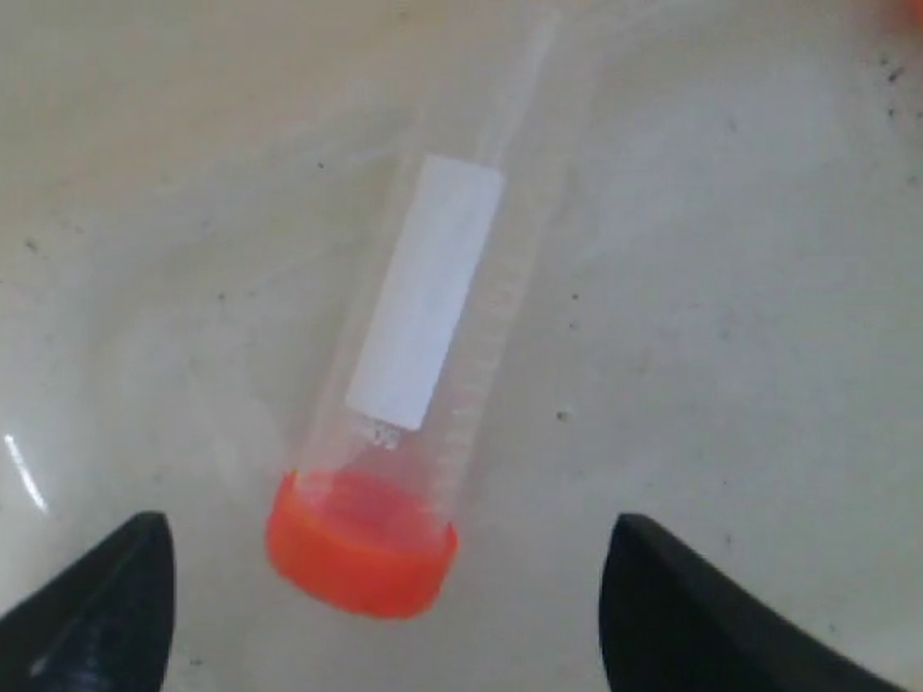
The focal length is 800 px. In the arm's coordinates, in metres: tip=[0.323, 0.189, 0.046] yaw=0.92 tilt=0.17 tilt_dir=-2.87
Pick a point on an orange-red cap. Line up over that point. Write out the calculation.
Orange-red cap: pixel (364, 547)
Going straight down, the gripper lands at: (420, 462)
Gap right in the picture ≈ -0.006 m
Gap up in the picture ≈ -0.003 m
Picture right, in the arm's axes = (cos(yaw), sin(yaw)) = (cos(0.92), sin(0.92)) = (0.606, 0.796)
Picture up, in the arm's axes = (-sin(yaw), cos(yaw)) = (-0.796, 0.606)
Move = gap right · picture right + gap up · picture up = -0.006 · (0.606, 0.796) + (-0.003) · (-0.796, 0.606) = (-0.001, -0.007) m
New position = tip + move = (0.323, 0.189) + (-0.001, -0.007) = (0.322, 0.182) m
Length of the move = √((-0.001)² + (-0.007)²) = 0.007 m
Lined up to begin with (within 0.02 m)? 0.007 < 0.02, so yes
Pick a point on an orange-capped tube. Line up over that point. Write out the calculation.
Orange-capped tube: pixel (467, 197)
Going straight down, the gripper lands at: (420, 462)
Gap right in the picture ≈ 0.006 m
Gap up in the picture ≈ 0.053 m
Picture right, in the arm's axes = (cos(yaw), sin(yaw)) = (cos(0.92), sin(0.92)) = (0.606, 0.796)
Picture up, in the arm's axes = (-sin(yaw), cos(yaw)) = (-0.796, 0.606)
Move = gap right · picture right + gap up · picture up = 0.006 · (0.606, 0.796) + 0.053 · (-0.796, 0.606) = (-0.039, 0.037) m
New position = tip + move = (0.323, 0.189) + (-0.039, 0.037) = (0.284, 0.226) m
Length of the move = √((-0.039)² + 0.037²) = 0.054 m
Lined up to begin with (within 0.02 m)? 0.054 ≥ 0.02, so no
